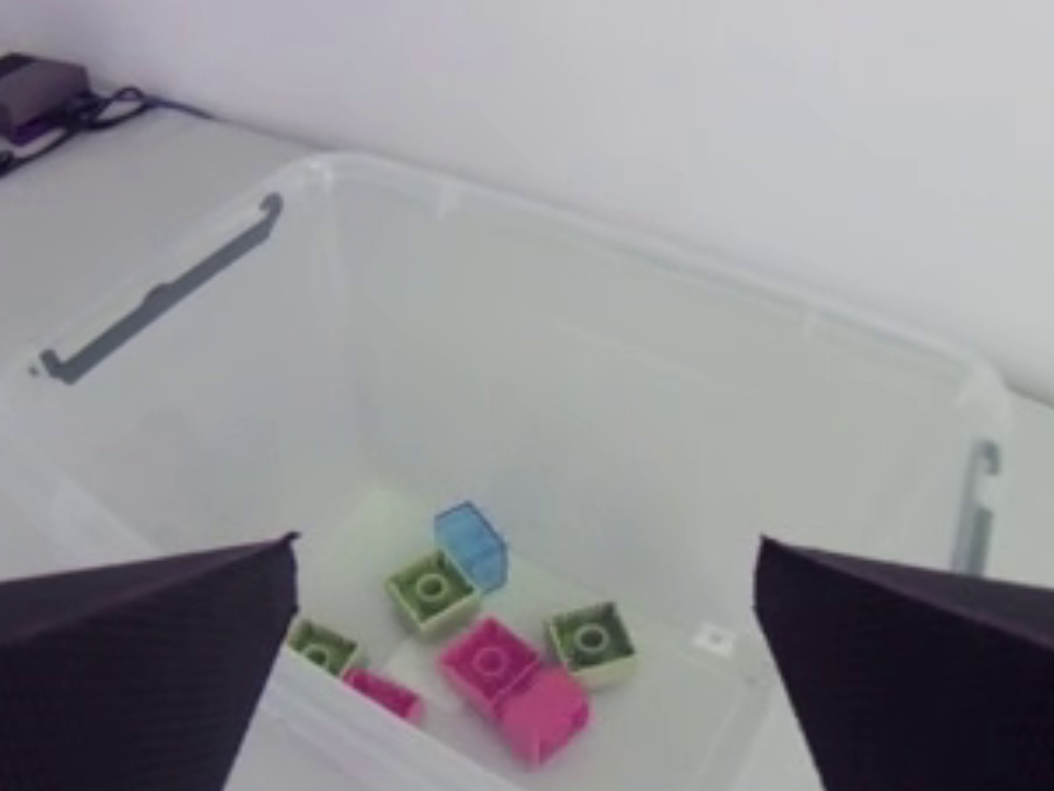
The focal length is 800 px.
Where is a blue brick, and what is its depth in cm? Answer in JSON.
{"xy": [467, 533], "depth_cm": 34.9}
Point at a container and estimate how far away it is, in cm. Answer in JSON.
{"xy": [604, 292], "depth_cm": 28.7}
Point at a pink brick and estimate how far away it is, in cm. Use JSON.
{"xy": [509, 680], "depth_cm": 30.9}
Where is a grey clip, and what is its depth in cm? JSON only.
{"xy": [162, 292], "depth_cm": 26.6}
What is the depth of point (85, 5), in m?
0.804
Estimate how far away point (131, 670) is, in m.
0.064
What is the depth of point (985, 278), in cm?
45.9
